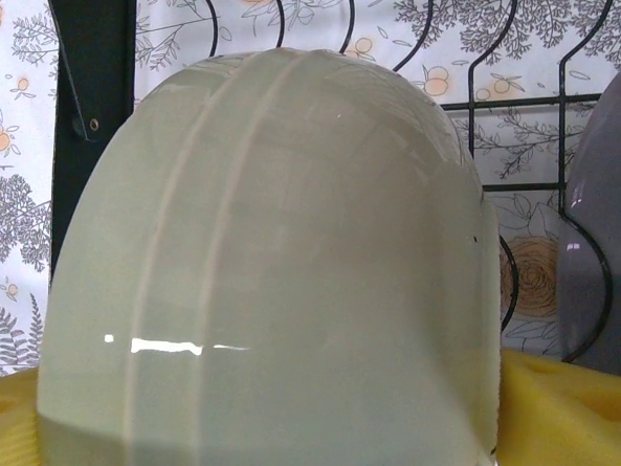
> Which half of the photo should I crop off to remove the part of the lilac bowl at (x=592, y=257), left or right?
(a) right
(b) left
a
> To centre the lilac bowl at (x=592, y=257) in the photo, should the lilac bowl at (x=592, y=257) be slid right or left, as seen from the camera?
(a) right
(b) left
b
